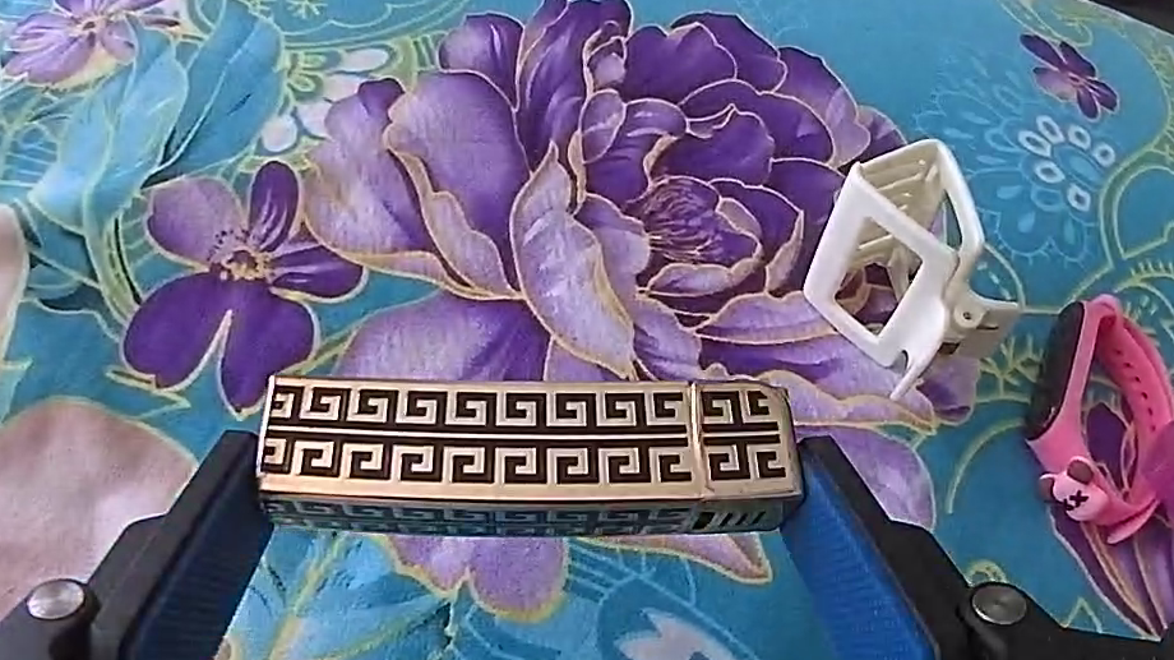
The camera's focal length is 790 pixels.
> How wide do my fingers need to spread to hold the gold-and-black patterned bar, in cm? Digits only.
2.3
> Need the farther of the watch and the gold-and-black patterned bar from the camera.
watch
